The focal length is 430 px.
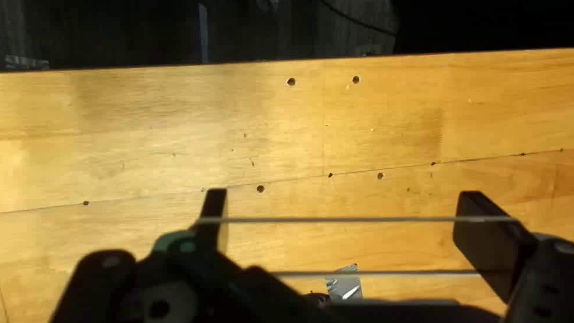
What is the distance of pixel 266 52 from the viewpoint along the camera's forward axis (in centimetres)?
130.7

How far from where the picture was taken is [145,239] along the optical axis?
49.1 centimetres

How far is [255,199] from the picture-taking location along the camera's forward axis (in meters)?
0.517

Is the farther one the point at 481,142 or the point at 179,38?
the point at 179,38

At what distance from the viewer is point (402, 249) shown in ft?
1.980

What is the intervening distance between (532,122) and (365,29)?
2.759 ft

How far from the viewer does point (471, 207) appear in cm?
15.4

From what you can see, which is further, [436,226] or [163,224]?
[436,226]

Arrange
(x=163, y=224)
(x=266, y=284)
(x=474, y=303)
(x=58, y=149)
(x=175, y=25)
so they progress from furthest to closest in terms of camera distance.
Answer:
(x=175, y=25), (x=474, y=303), (x=163, y=224), (x=58, y=149), (x=266, y=284)

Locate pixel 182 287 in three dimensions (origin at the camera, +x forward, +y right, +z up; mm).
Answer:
(108, -26, -32)

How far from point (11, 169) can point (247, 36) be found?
945 millimetres

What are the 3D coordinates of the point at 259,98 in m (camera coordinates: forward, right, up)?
(0.482, -0.031, 0.072)

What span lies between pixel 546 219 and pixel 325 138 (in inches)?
15.23

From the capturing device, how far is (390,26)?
1382mm

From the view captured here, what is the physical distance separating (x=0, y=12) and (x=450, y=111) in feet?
3.705

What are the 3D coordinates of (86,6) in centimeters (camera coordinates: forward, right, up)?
(112.0, -54.3, 42.0)

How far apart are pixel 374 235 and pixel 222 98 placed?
276 mm

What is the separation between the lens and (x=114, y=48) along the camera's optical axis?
1183mm

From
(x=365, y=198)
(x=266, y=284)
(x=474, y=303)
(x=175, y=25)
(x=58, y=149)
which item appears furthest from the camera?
(x=175, y=25)

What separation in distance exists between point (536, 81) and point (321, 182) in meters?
0.322

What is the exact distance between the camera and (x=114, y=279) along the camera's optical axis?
9.9 cm

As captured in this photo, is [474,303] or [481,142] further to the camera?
[474,303]

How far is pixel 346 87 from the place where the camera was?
51.0 centimetres
